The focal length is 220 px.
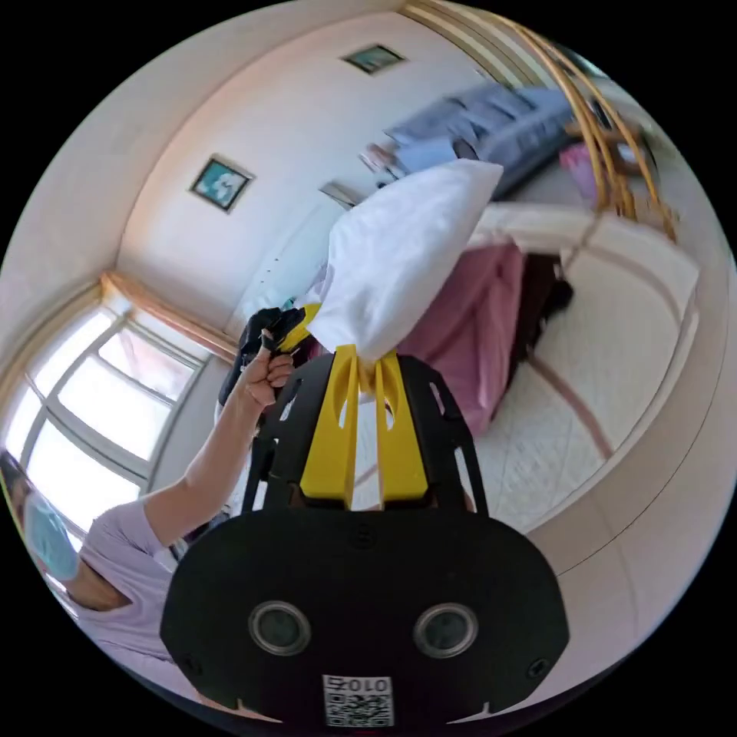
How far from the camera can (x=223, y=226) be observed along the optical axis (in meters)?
1.300

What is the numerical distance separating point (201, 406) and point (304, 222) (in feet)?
5.389

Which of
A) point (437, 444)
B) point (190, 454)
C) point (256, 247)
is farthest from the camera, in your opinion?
point (256, 247)

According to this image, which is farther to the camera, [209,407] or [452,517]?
[209,407]

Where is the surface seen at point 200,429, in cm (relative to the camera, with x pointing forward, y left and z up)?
(123.0, 119.0, -36.0)

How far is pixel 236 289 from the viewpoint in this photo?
5.433 feet

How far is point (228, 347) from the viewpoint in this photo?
5.582ft

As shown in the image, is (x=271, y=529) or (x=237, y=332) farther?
(x=237, y=332)

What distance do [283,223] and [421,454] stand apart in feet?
6.472

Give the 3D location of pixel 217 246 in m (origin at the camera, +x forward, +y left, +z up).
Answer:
(1.386, 1.306, 1.130)

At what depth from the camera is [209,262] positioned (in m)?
1.442

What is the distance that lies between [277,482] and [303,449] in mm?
14

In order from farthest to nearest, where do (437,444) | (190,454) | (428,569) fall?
1. (190,454)
2. (437,444)
3. (428,569)

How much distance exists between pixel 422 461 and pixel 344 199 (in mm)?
1929

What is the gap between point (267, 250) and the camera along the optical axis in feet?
4.961

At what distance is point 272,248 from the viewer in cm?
150.7

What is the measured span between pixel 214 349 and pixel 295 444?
6.983ft

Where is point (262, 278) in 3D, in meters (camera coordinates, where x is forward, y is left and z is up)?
(1.645, 0.930, 0.873)

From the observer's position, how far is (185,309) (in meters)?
1.603

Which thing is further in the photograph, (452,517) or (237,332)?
(237,332)

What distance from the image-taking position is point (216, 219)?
124.2 centimetres

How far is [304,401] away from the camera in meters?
0.085
